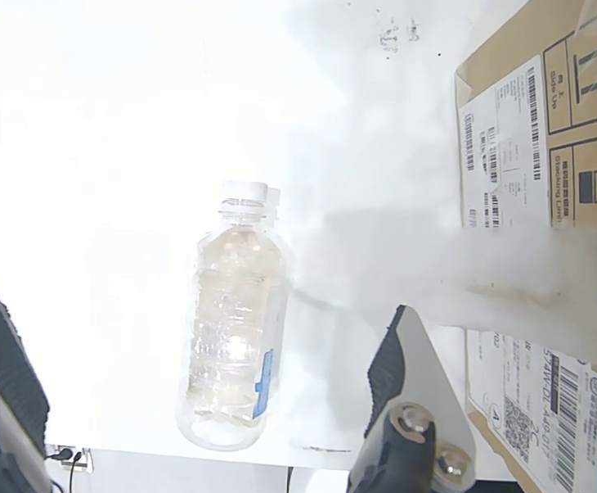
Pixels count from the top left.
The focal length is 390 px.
Find the depth of the spot at column 415, row 85.
A: 29 centimeters
B: 54 centimeters
C: 15 centimeters
Answer: A: 29 centimeters
distance the spot at column 450, row 40 and the spot at column 415, row 85
A: 6 centimeters
B: 3 centimeters
C: 2 centimeters
D: 1 centimeter
Answer: B: 3 centimeters
Is it the case that the spot at column 406, row 19 is closer to the camera than the spot at column 545, row 6?
A: No
B: Yes
Answer: A: No
Identify the one closer to the camera: the spot at column 341, row 270 or the spot at column 482, row 145.
A: the spot at column 341, row 270
B: the spot at column 482, row 145
Answer: B: the spot at column 482, row 145
From where the camera stands, is the spot at column 520, row 393 or the spot at column 450, row 40 closer?
A: the spot at column 520, row 393
B: the spot at column 450, row 40
Answer: A: the spot at column 520, row 393
How far is the spot at column 482, row 145 from the spot at column 341, row 270?
A: 5 centimeters
B: 11 centimeters
C: 8 centimeters
Answer: B: 11 centimeters
